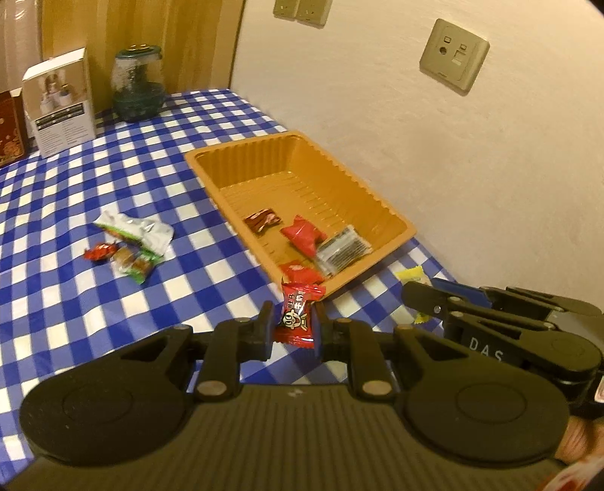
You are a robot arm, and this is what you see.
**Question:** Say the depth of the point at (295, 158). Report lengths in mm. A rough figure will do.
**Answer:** 470 mm.

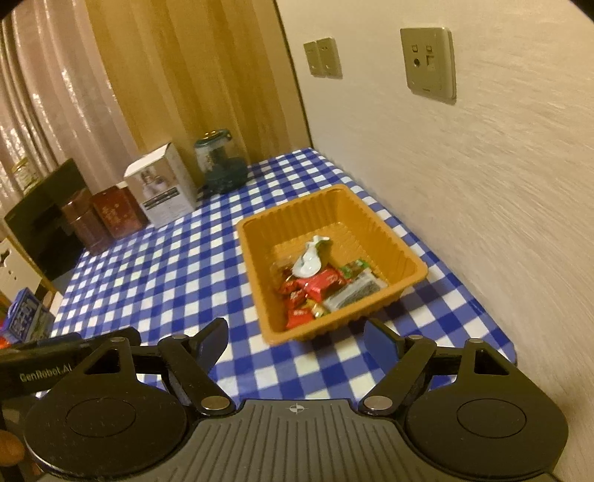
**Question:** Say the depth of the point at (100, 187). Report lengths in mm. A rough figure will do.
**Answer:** 1408 mm.

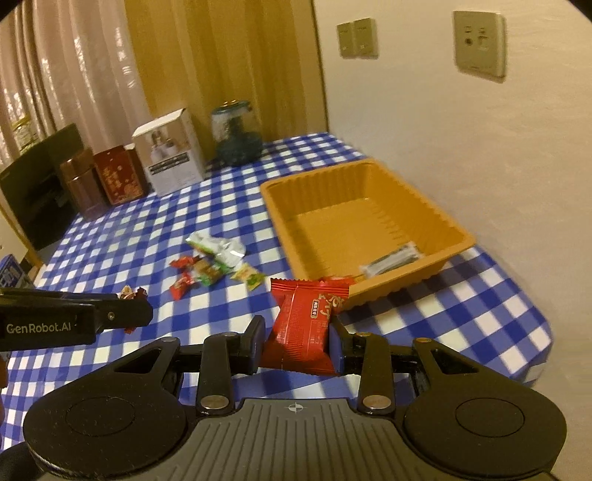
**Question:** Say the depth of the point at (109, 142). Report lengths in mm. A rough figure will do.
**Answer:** 1267 mm.

